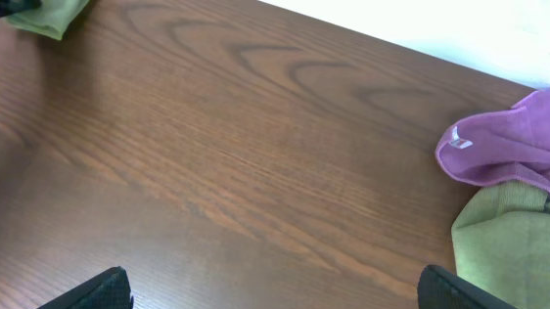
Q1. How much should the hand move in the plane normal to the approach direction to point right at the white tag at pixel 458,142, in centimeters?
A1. right by 24.5 cm, down by 6.2 cm

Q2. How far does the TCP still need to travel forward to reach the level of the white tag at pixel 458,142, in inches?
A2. 12.7 in

